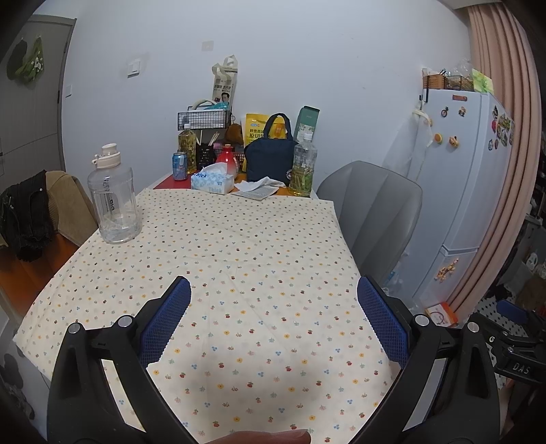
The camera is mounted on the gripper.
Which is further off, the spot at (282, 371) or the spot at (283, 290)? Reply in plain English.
Of the spot at (282, 371) and the spot at (283, 290), the more remote from the camera is the spot at (283, 290).
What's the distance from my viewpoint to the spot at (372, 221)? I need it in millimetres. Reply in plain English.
The camera is separated from the spot at (372, 221) by 769 millimetres.
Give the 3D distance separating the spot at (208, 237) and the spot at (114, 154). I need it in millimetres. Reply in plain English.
Between the spot at (208, 237) and the spot at (114, 154), the distance is 303 millimetres.
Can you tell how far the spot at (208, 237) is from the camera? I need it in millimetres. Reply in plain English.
From where the picture was taken, the spot at (208, 237) is about 483 millimetres away.
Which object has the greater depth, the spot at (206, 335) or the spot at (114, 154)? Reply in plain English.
Comparing how far the spot at (206, 335) and the spot at (114, 154) are from the camera, the farther is the spot at (114, 154).
